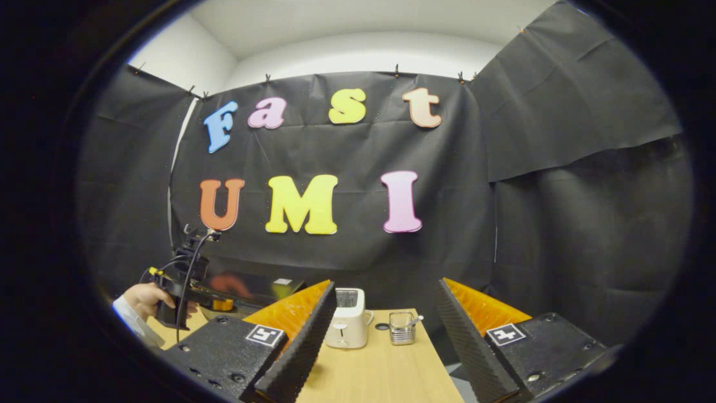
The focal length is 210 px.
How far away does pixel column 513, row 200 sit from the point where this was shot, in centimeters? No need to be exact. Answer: Looks like 71 centimeters.
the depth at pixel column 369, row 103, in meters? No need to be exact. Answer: It's 1.00 meters away.
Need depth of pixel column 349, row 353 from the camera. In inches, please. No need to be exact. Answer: The camera is 19 inches from pixel column 349, row 353.
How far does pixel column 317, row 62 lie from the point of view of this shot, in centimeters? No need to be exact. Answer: Somewhere near 107 centimeters.
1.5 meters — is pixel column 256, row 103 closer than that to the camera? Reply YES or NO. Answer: YES
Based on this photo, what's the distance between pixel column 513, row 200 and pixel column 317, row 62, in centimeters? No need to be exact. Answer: roughly 146 centimeters
